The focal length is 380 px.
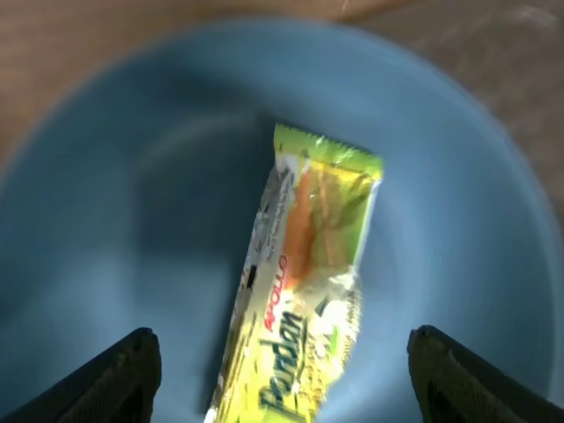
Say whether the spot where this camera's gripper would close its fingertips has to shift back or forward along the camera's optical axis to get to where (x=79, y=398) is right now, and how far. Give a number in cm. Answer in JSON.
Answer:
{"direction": "back", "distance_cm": 3.5}

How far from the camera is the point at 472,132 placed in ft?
0.445

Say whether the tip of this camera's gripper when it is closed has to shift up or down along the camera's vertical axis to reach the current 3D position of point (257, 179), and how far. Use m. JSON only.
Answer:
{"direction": "up", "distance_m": 0.048}

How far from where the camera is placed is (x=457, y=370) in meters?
0.071

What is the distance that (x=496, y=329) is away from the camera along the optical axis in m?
0.141

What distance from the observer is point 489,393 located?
6.1 cm

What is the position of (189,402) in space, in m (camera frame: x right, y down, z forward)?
(-0.039, 0.081, 0.161)

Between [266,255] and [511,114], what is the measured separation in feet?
0.453

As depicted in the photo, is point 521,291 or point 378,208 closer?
point 521,291

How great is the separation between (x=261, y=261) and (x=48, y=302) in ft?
0.270

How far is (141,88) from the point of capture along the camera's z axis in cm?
14.0

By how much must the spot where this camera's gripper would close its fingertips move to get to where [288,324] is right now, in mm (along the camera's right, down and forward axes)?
(3, 9, 49)

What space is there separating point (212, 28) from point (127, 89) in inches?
1.48

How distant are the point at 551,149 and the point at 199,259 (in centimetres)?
17.4

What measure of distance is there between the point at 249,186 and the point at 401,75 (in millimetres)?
76

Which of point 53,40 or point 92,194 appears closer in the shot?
point 92,194

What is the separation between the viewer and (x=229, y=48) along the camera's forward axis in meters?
0.140

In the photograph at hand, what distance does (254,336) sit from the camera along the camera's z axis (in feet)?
0.468

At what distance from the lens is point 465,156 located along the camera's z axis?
142mm

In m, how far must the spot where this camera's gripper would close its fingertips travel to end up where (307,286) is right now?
0.053

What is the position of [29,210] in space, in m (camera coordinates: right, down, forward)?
(-0.089, 0.000, 0.134)

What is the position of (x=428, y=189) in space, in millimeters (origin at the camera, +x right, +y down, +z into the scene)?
(60, -9, 157)

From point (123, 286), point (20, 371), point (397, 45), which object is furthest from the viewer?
point (397, 45)

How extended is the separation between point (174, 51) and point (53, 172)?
0.062 m

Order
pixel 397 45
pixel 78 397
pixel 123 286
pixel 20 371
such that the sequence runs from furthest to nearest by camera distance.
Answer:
pixel 397 45
pixel 123 286
pixel 20 371
pixel 78 397

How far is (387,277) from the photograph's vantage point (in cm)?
17.1
